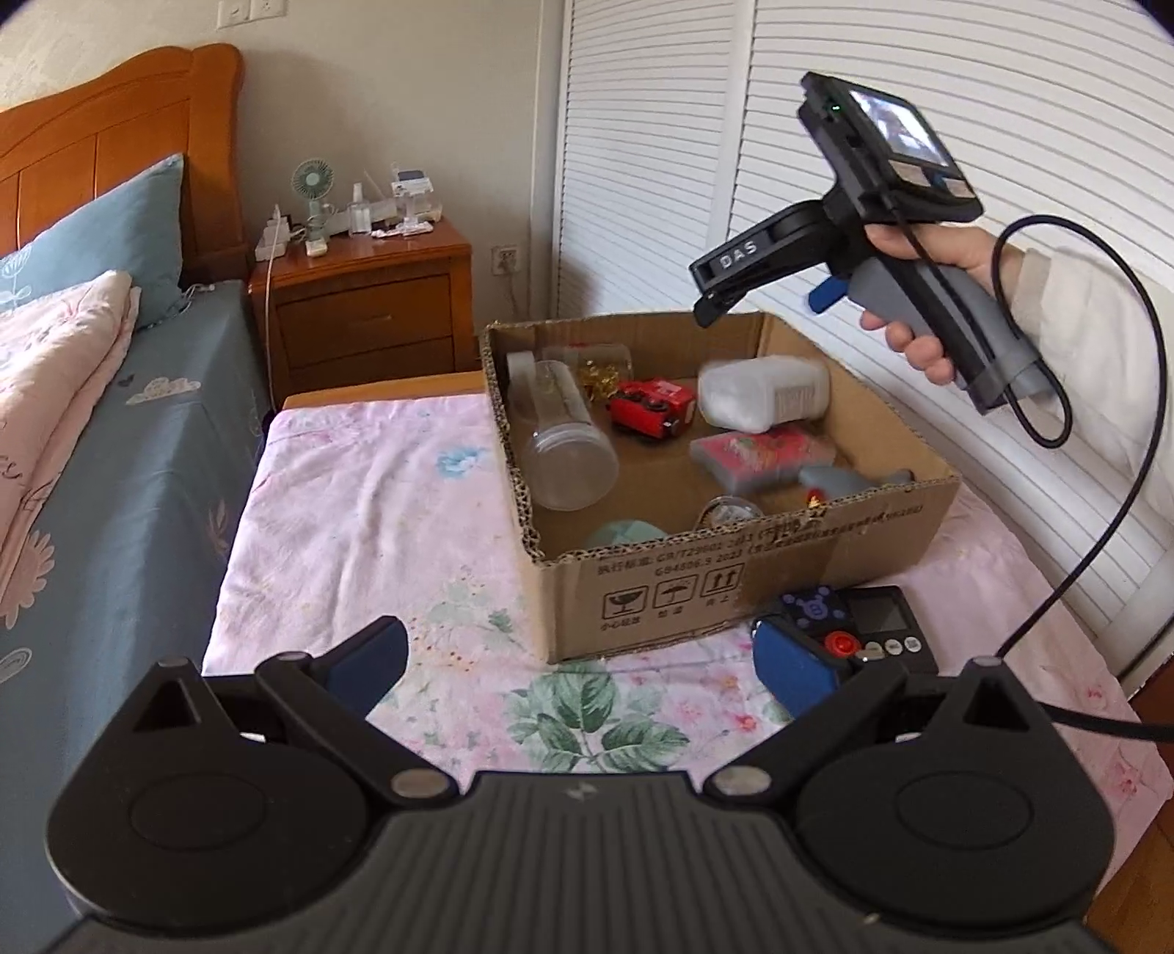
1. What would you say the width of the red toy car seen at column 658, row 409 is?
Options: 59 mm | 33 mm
59 mm
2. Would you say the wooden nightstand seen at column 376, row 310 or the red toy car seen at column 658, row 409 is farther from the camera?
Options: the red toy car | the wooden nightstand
the wooden nightstand
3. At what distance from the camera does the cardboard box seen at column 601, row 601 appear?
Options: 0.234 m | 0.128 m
0.234 m
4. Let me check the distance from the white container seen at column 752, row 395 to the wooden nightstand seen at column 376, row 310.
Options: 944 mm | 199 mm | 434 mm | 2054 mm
944 mm
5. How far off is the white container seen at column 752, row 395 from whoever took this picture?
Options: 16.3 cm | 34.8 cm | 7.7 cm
34.8 cm
